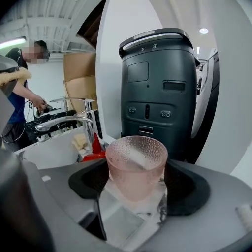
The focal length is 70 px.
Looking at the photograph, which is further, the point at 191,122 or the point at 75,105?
the point at 75,105

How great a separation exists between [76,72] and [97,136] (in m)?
0.829

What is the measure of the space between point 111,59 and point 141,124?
2.365 feet

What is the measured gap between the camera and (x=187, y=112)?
33.7 cm

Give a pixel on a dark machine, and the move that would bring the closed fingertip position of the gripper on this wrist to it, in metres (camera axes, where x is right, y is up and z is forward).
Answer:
(157, 88), offset (0.172, 0.268, 0.271)

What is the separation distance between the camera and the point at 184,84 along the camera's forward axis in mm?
291

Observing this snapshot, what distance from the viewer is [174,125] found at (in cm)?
38.8

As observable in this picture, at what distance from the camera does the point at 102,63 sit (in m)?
0.565

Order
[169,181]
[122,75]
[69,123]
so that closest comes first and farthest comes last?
[169,181] < [122,75] < [69,123]

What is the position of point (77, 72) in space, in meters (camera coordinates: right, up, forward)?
(-0.522, 0.541, 0.613)

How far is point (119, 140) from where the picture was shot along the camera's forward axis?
104 mm

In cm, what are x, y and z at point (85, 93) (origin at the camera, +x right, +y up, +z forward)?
(-46.5, 36.5, 77.1)

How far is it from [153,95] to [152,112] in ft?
0.354

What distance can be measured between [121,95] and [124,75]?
16.5cm

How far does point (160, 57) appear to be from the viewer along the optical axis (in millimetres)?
305

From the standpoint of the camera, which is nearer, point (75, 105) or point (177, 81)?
point (177, 81)

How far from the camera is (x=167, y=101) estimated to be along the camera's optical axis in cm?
37.0

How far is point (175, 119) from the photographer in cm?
37.3

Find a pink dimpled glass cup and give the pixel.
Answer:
(135,166)

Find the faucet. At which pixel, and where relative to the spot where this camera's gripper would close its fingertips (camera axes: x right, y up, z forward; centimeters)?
[88,129], offset (-10.3, 4.0, 7.2)
